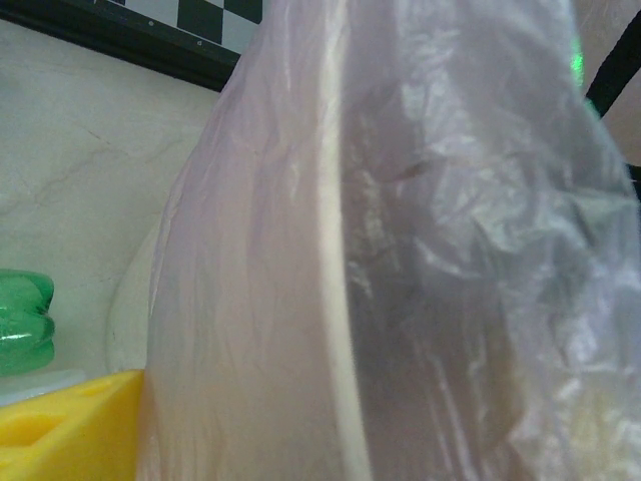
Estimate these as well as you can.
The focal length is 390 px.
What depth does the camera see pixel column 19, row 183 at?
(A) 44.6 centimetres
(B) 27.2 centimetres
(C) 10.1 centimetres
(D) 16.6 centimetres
(B) 27.2 centimetres
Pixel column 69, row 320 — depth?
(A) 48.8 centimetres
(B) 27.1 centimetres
(B) 27.1 centimetres
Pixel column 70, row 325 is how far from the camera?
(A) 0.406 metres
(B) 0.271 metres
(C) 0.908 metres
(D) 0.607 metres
(B) 0.271 metres
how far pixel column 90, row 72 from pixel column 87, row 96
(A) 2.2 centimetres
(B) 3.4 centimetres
(A) 2.2 centimetres
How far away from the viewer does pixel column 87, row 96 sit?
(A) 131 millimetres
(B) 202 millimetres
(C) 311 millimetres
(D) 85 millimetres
(C) 311 millimetres
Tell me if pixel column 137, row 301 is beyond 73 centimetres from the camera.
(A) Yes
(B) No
(B) No
